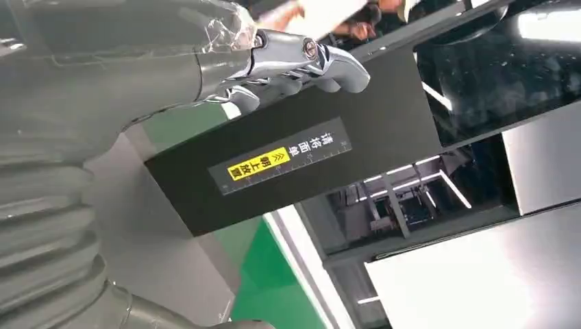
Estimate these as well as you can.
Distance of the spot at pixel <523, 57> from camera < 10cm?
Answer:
No.
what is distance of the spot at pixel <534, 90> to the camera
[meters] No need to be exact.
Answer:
0.34m.
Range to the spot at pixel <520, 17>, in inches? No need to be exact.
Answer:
12in.
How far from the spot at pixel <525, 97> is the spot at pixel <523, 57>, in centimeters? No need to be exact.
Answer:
5cm.
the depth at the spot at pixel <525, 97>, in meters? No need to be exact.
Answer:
0.34m.
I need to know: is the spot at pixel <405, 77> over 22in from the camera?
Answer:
No.
